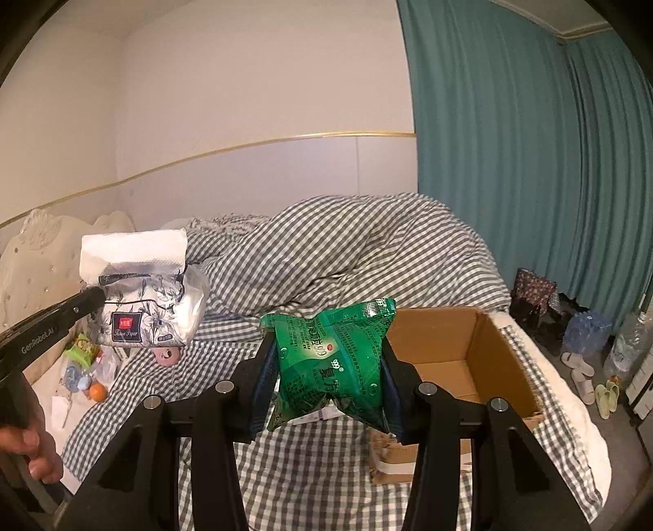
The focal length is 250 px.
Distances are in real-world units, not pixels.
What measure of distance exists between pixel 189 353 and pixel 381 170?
1234 mm

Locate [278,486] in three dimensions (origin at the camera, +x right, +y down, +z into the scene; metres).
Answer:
(-0.074, 0.329, 0.282)

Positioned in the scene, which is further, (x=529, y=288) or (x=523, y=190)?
(x=529, y=288)

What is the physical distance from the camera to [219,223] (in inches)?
40.59

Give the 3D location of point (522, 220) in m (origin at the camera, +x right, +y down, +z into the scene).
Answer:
(1.396, -0.384, 1.370)

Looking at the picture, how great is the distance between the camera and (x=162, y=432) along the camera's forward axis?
5.0 centimetres

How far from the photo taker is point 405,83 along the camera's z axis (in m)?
1.044

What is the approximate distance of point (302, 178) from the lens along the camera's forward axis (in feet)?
4.291

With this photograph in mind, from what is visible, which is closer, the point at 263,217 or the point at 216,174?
the point at 263,217

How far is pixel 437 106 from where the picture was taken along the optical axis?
1.110 m

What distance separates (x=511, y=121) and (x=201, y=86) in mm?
1981

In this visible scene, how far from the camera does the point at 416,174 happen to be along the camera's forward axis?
126.3 cm

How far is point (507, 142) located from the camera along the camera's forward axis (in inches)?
45.14

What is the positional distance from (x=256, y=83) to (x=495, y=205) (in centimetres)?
165.4

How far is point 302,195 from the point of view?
1.346m

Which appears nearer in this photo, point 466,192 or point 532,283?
point 466,192

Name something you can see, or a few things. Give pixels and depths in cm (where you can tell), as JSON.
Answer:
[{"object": "green foil packet", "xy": [331, 360], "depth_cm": 9.7}, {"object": "floor", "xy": [614, 430]}, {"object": "open cardboard box", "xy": [469, 347], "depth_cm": 45.7}]

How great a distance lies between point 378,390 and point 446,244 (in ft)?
1.900
